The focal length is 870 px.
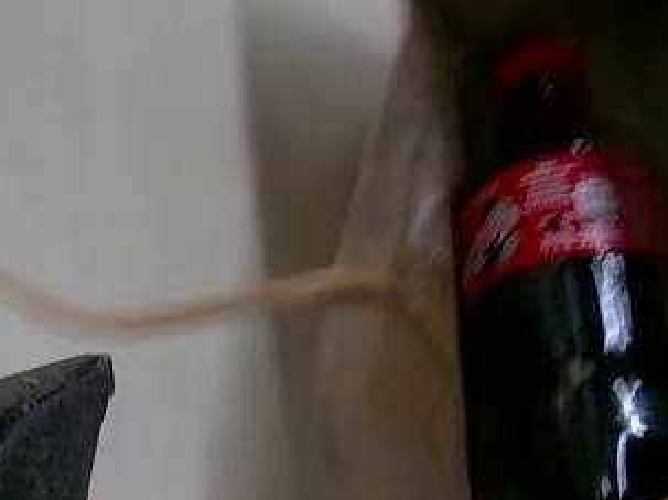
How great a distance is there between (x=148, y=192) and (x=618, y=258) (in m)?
0.127

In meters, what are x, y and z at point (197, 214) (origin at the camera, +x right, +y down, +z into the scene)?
(-0.039, -0.010, 0.252)

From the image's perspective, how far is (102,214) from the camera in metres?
0.237

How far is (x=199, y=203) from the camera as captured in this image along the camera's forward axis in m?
0.254

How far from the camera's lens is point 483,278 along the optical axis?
0.211 meters

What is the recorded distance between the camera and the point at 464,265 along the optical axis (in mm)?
219

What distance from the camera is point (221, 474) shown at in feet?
0.691

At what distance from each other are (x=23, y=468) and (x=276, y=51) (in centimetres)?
25.0

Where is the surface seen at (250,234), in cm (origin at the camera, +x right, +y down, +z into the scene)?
(-2.4, -0.4, 25.6)

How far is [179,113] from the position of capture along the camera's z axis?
0.271 metres

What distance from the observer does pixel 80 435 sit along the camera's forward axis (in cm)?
9.0

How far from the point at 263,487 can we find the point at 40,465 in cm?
14.2

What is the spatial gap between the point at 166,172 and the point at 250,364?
0.064m

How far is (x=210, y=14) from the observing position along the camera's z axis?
0.986 feet

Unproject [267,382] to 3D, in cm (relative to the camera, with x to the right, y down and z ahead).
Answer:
(-1.7, 3.5, 22.9)

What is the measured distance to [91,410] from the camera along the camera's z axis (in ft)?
0.308

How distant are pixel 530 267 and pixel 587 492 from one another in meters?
0.053

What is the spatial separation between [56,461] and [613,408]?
137mm
